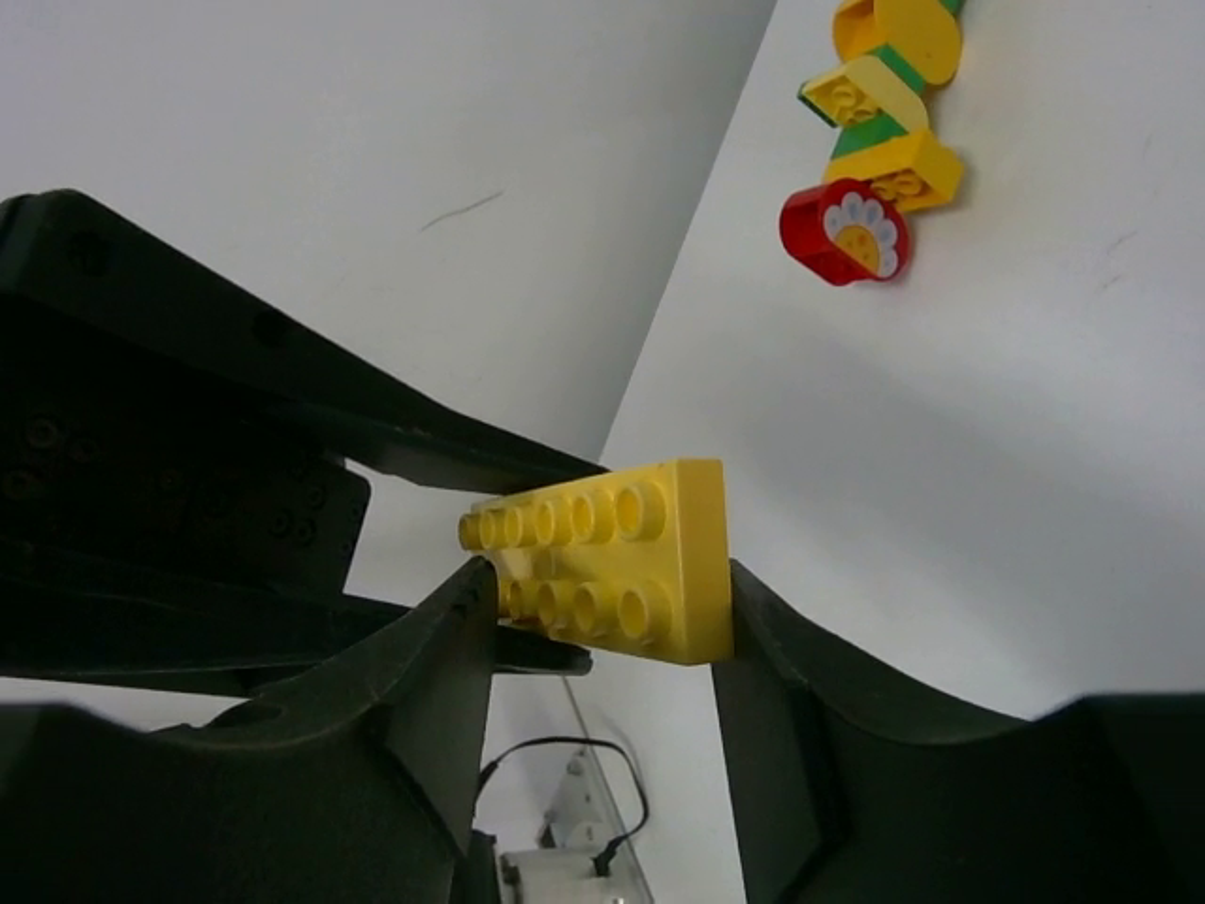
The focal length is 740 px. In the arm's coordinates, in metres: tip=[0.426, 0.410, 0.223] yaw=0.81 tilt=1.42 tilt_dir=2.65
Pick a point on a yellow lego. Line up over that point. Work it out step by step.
Yellow lego: pixel (609, 560)
Where the gripper would land: (602, 573)
Gap right in the image ≈ 0.015 m
Gap up in the image ≈ -0.002 m
Image right, in the arm's axes = (cos(yaw), sin(yaw)) = (cos(0.81), sin(0.81)) = (0.689, 0.724)
Image up, in the arm's axes = (-sin(yaw), cos(yaw)) = (-0.724, 0.689)
Move = gap right · image right + gap up · image up = 0.015 · (0.689, 0.724) + (-0.002) · (-0.724, 0.689) = (0.012, 0.009) m
Target = tip + move = (0.426, 0.410) + (0.012, 0.009) = (0.438, 0.419) m
Length of the move = √(0.012² + 0.009²) = 0.015 m
Lined up before the move (within 0.02 m)? 0.015 < 0.02, so yes
